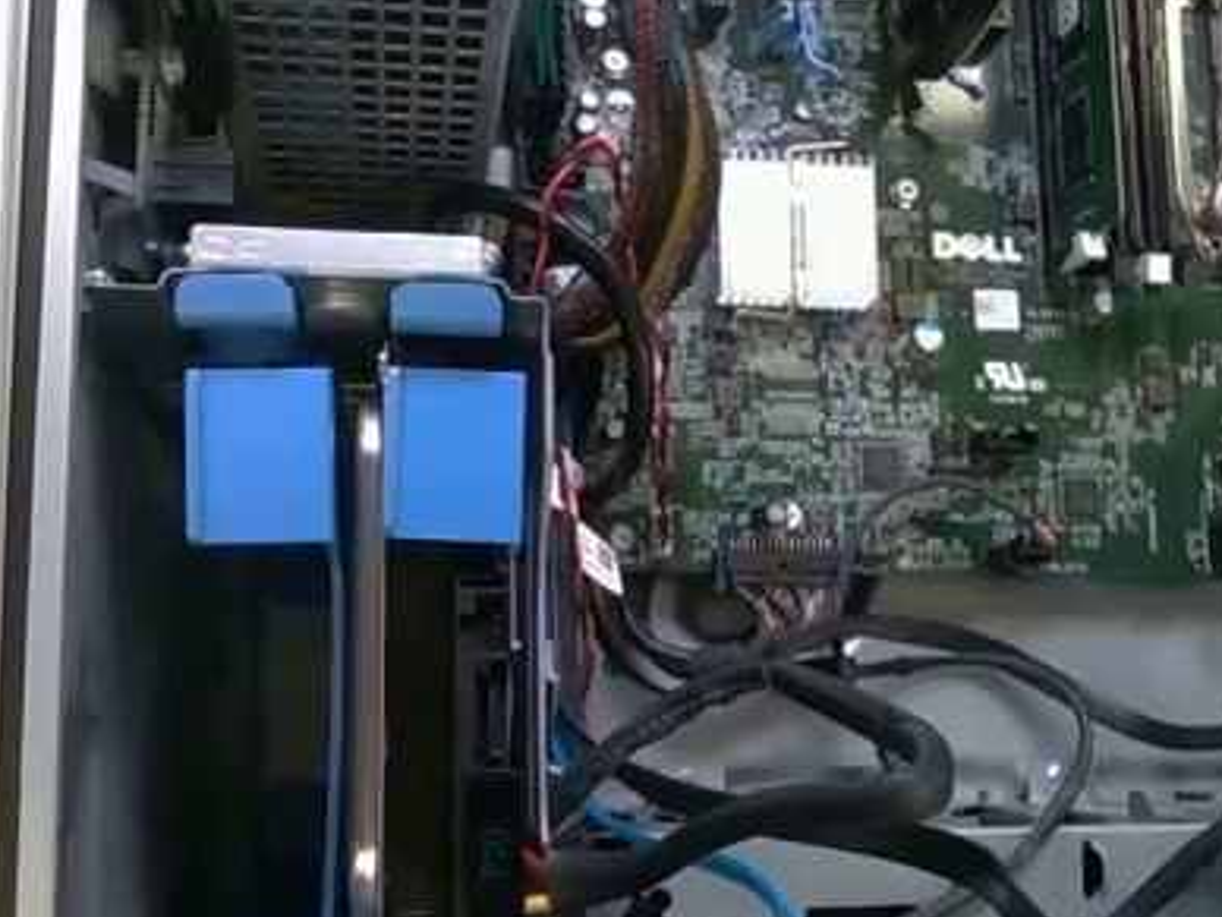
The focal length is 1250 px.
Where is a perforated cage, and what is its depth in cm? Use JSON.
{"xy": [363, 23], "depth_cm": 22.0}
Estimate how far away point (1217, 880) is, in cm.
23.2
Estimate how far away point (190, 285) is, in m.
0.18
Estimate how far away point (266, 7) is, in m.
0.22
